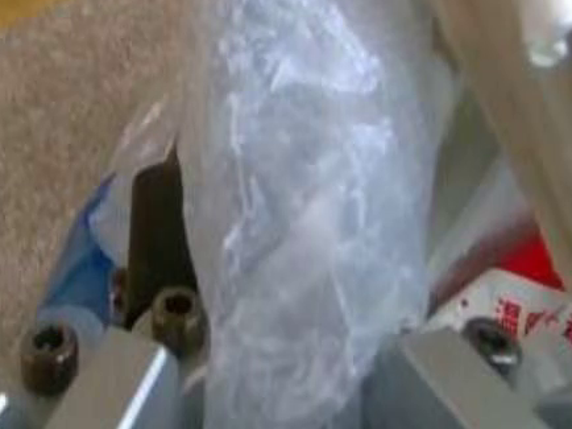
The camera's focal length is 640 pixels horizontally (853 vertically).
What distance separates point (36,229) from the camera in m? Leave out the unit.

0.362

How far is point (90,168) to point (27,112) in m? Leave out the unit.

0.050

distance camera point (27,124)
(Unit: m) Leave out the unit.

0.385

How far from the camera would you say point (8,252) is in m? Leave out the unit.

0.349

